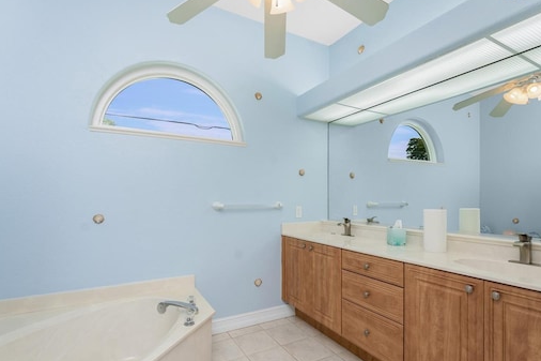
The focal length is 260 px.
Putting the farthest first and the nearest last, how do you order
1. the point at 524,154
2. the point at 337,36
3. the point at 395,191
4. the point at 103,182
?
the point at 337,36 → the point at 395,191 → the point at 103,182 → the point at 524,154

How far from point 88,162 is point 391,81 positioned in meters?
2.39

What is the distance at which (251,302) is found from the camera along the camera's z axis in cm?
253

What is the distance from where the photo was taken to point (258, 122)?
2.68 meters

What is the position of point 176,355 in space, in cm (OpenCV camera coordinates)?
(-53, 100, 142)

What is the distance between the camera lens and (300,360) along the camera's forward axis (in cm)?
191

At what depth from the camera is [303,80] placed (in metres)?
3.01

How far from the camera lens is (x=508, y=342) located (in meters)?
1.08

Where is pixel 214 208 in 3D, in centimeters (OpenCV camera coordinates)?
(-52, 27, 241)

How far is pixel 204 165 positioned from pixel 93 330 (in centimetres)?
147

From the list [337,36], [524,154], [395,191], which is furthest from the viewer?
[337,36]

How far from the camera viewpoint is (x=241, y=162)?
8.38ft

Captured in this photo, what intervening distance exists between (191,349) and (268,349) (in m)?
0.78

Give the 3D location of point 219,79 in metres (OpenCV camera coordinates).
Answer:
(-0.48, -0.94, 2.53)

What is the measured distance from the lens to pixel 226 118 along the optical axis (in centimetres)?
259

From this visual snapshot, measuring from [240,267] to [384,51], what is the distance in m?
2.20

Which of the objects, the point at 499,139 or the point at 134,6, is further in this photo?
the point at 134,6

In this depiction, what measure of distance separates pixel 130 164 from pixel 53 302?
3.64 feet

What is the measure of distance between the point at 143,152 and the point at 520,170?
2642mm

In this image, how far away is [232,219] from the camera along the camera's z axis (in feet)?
8.17

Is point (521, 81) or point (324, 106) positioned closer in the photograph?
point (521, 81)

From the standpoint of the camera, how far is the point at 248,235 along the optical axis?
8.40 ft

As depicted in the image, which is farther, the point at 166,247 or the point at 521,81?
the point at 166,247
